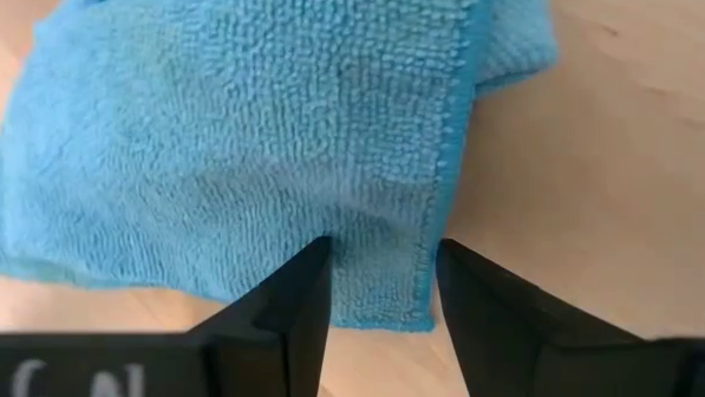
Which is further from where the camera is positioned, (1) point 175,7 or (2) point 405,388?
(2) point 405,388

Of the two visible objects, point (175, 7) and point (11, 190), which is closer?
point (175, 7)

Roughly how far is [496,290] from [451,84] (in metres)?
0.049

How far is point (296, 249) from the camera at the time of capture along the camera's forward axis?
12.4 cm

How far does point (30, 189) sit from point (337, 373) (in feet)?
0.462

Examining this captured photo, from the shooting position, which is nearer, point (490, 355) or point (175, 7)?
point (490, 355)

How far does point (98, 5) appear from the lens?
11.8 centimetres

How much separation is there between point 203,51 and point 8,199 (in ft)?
0.394

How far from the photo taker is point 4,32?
170 mm

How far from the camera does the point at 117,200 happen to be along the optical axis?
0.434ft

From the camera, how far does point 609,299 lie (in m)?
0.115

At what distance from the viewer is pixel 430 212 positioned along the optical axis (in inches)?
4.24

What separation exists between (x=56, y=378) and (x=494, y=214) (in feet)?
0.368

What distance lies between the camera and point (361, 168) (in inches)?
4.12

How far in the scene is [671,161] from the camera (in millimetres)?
101

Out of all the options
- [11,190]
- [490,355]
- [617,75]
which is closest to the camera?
[490,355]

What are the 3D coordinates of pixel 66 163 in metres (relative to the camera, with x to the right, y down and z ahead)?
(-0.101, -0.012, 0.132)

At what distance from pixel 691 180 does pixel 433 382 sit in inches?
4.04

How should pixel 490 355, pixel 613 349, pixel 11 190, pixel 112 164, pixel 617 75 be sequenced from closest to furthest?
pixel 613 349 < pixel 490 355 < pixel 617 75 < pixel 112 164 < pixel 11 190

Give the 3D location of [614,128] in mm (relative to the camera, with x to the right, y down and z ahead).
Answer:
(71, -19, 104)

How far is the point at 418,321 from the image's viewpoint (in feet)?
0.414

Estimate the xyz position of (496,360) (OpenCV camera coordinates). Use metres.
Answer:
(0.027, 0.031, 0.072)

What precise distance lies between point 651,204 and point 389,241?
0.073 meters
